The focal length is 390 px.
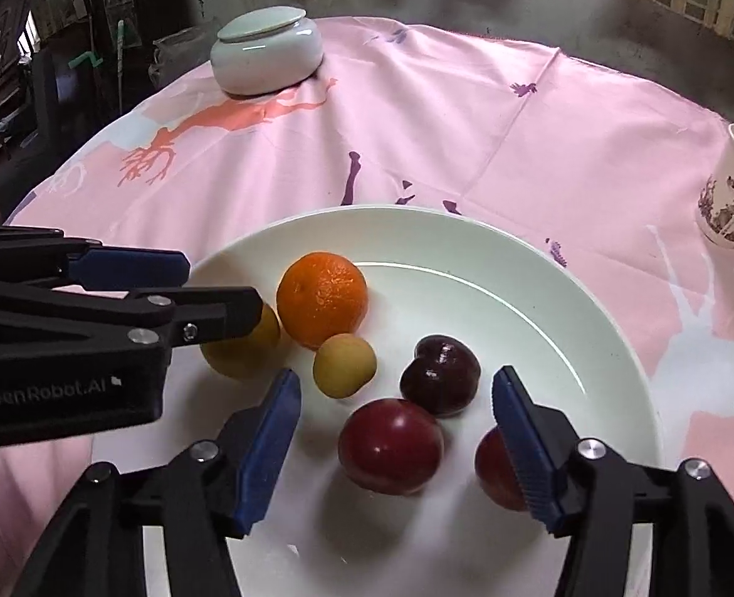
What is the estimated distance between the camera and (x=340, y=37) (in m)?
0.47

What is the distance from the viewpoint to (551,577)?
0.12 meters

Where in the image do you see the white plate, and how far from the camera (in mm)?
[603,323], 155 mm

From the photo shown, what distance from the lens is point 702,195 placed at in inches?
8.39

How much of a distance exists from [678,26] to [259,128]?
937mm

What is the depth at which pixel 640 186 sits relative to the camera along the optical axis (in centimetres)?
24.8

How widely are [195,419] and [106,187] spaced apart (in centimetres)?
28.4

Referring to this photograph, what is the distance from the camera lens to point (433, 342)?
0.534ft

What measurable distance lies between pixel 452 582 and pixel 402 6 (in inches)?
45.89

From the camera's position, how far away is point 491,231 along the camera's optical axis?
19.0 centimetres

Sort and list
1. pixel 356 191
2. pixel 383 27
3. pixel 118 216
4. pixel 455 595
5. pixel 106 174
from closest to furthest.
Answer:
1. pixel 455 595
2. pixel 356 191
3. pixel 118 216
4. pixel 106 174
5. pixel 383 27

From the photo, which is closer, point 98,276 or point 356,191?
point 98,276

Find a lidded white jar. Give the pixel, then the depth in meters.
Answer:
[267, 49], 0.345 meters

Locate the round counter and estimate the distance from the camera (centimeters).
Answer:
(466,131), 30.3 centimeters

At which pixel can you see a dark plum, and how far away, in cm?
(440, 374), 15.3 cm

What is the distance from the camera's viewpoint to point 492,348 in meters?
0.18

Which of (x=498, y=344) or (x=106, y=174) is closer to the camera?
(x=498, y=344)

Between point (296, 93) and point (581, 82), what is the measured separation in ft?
1.09

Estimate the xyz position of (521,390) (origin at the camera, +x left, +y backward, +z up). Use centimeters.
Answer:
(-4.3, -10.2, -2.7)

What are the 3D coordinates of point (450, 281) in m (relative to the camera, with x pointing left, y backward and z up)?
(-0.044, -0.197, 0.009)

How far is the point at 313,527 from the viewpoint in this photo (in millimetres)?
146

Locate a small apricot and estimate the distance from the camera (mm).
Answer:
(344, 367), 157 mm
